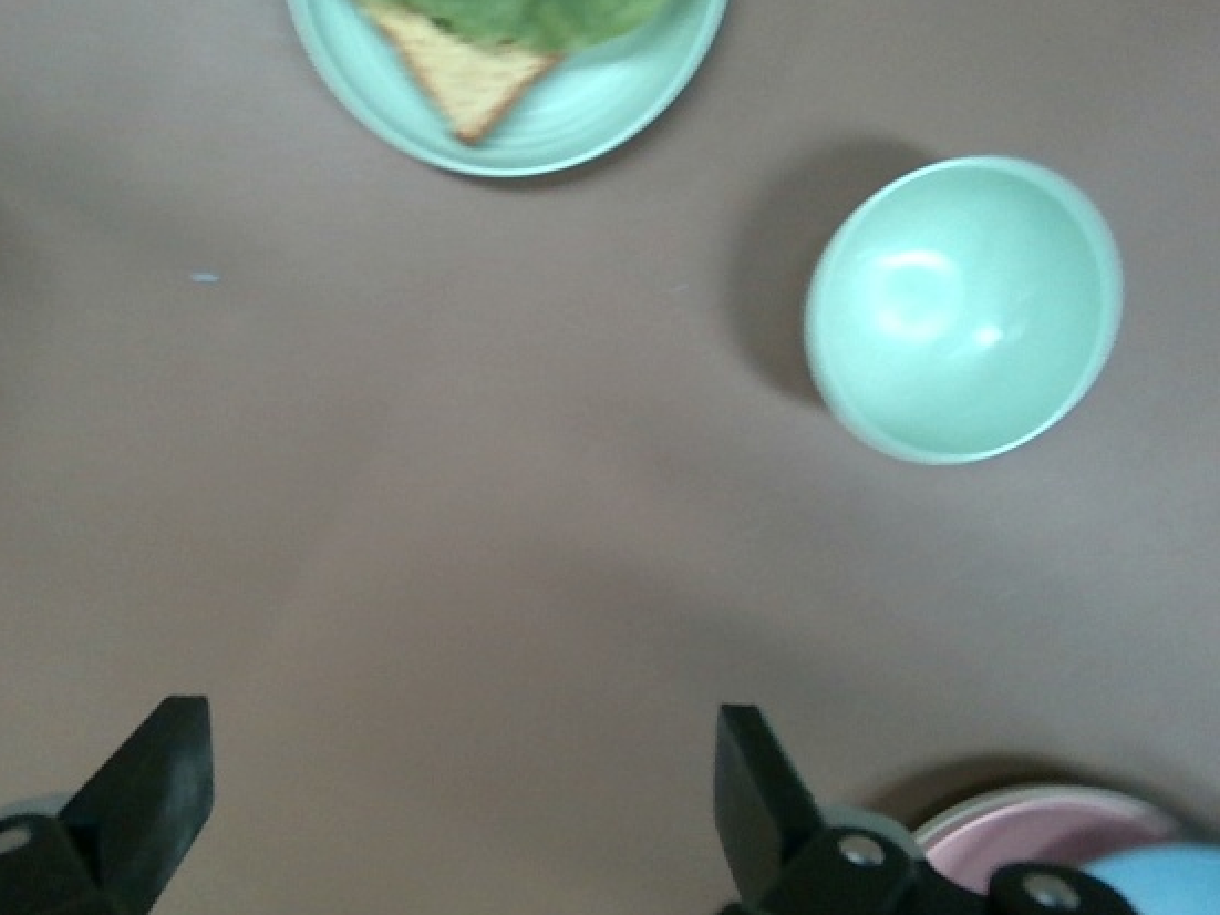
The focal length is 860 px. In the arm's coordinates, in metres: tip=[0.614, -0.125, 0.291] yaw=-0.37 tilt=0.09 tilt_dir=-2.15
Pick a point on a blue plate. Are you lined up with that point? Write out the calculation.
Blue plate: pixel (616, 85)
Going straight down, the gripper lands at: (509, 446)
Offset right in the image ≈ 0.054 m
Offset up in the image ≈ 0.176 m
Image right, in the arm's axes = (cos(yaw), sin(yaw)) = (cos(-0.37), sin(-0.37)) = (0.932, -0.362)
Image up, in the arm's axes = (-sin(yaw), cos(yaw)) = (0.362, 0.932)
Move = offset right * image right + offset up * image up = 0.054 * (0.932, -0.362) + 0.176 * (0.362, 0.932) = (0.114, 0.144) m
Goal = tip + move = (0.614, -0.125) + (0.114, 0.144) = (0.728, 0.019) m
Length of the move = sqrt(0.114^2 + 0.144^2) = 0.184 m
Lined up (within 0.02 m)? 0.184 >= 0.02, so no
